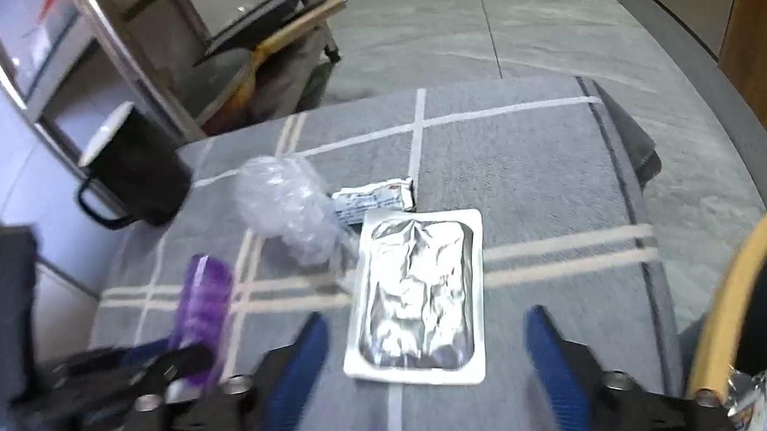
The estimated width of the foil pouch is 6.8 cm.
